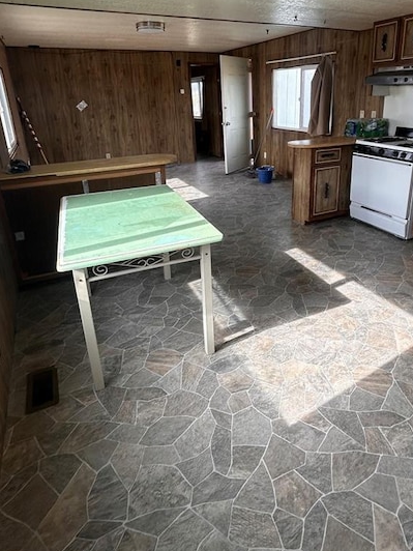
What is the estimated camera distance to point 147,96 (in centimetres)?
685

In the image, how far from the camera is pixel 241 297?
293cm

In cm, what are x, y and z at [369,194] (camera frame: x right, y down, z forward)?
(190, -96, 387)

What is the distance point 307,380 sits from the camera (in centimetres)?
213

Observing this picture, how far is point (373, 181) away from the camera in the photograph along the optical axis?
3753 mm

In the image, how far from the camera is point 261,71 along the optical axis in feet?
19.0

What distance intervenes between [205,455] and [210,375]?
0.48m

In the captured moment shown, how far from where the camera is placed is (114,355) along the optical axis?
2484 millimetres

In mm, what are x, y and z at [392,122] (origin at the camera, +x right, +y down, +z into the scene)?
(2292, -1875, 3903)

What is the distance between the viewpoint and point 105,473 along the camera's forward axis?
1.81m

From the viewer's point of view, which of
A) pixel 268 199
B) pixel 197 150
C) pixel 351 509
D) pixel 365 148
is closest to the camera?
pixel 351 509

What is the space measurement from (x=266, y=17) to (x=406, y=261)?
2946 millimetres

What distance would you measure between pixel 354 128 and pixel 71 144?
532cm

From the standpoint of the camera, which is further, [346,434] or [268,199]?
[268,199]

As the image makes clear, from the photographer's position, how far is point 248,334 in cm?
253

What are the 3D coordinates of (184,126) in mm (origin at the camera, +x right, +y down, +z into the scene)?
(-455, -3219, 7313)

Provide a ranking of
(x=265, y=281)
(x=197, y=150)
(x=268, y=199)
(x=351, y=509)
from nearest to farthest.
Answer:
(x=351, y=509) → (x=265, y=281) → (x=268, y=199) → (x=197, y=150)

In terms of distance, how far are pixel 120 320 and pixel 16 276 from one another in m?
1.10

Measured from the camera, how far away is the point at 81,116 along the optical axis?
6.71 meters

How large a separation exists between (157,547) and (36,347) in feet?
5.04

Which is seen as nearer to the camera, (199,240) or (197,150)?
(199,240)

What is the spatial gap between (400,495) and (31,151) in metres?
7.36

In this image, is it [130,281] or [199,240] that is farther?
[130,281]
